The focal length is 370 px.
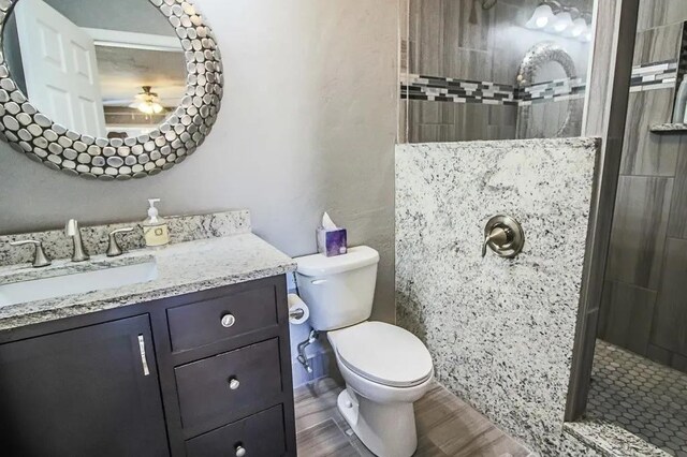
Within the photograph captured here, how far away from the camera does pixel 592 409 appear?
157cm

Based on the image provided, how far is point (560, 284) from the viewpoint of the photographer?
4.25ft

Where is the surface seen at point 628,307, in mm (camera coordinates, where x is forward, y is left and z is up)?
(2062, -1588, -440)

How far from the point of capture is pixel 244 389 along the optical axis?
115 cm

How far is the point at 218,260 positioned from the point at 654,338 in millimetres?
2239

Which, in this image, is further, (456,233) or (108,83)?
(456,233)

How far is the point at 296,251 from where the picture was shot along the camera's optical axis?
1.75 meters

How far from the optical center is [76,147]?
1240 mm

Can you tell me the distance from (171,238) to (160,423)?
0.65 metres

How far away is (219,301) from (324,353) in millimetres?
1018

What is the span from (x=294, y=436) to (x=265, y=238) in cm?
80

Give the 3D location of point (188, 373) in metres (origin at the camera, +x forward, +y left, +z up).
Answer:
(1.06, 0.45, -0.42)

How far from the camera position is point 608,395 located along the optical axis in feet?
5.59

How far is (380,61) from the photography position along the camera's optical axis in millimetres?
1811

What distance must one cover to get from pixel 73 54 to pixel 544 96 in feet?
7.21

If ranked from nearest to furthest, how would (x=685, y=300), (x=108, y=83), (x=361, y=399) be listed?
(x=108, y=83)
(x=361, y=399)
(x=685, y=300)

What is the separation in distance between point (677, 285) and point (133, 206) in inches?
99.4

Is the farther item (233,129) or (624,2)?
(233,129)

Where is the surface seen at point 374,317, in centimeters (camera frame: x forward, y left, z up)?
(205, -17, -49)

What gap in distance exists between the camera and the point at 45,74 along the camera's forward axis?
1.19m

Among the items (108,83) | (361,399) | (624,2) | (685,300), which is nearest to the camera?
(624,2)

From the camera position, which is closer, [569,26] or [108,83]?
[108,83]

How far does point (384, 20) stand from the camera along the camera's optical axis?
1785mm
